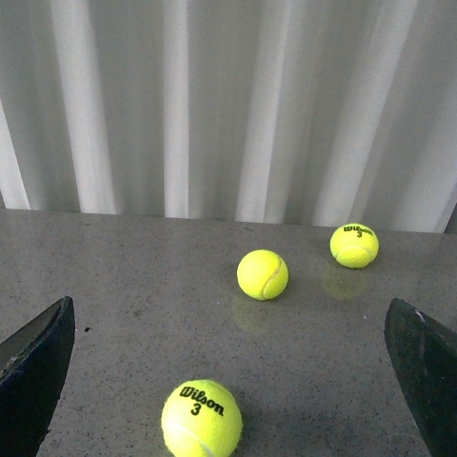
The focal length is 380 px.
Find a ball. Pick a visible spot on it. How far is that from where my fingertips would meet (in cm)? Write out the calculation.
Where the fingertips would meet: pixel (225, 314), depth ≈ 10.2 cm
Ball: pixel (202, 423), depth ≈ 29.7 cm
Forward = object depth − fingertip depth = 29.7 − 10.2 = 19.5 cm
Right of the fingertips ≈ -0.1 cm
Down from the fingertips ≈ 12.7 cm
Total distance = √(forward² + right² + down²) = √(19.5² + (-0.1)² + 12.7²) = 23.3 cm
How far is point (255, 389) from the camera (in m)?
0.387
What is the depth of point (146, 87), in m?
0.582
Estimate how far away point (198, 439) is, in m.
0.293
